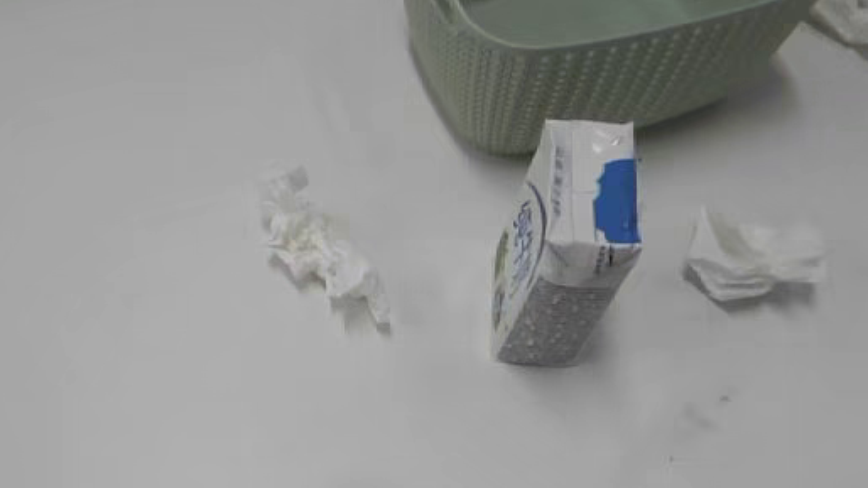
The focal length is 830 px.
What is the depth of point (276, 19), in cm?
52.5
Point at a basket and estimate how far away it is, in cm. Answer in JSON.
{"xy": [520, 49], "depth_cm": 38.7}
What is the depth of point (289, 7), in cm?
53.0
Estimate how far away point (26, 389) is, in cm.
40.2
